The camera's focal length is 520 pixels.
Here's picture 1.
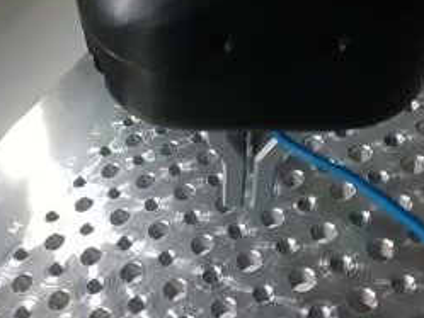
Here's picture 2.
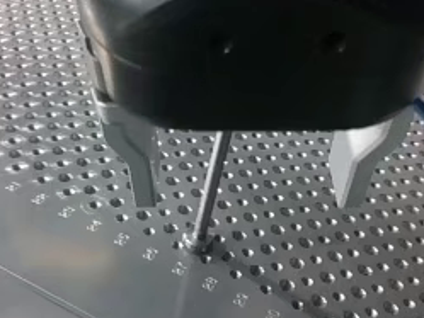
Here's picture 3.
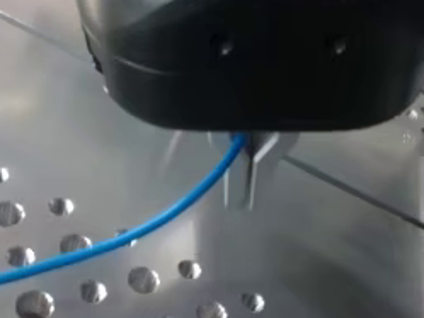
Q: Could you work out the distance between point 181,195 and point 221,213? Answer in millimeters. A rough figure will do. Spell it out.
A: Fourteen millimetres
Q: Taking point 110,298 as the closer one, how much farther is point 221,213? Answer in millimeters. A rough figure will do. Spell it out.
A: Thirty-five millimetres
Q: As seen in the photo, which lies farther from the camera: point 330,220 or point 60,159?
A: Point 330,220
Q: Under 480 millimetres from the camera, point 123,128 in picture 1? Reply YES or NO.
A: YES
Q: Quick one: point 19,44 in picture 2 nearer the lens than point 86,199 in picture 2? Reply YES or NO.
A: NO
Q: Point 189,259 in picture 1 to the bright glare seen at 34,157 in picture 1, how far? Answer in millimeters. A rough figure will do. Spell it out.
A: One hundred six millimetres
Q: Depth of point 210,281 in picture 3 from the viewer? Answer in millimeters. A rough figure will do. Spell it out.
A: One hundred forty-four millimetres
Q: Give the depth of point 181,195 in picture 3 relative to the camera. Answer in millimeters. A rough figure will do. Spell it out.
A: One hundred sixty-four millimetres
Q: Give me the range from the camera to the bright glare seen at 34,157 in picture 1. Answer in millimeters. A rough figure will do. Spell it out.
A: Two hundred fifty-two millimetres
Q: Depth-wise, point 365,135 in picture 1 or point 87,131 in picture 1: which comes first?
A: Point 365,135 in picture 1
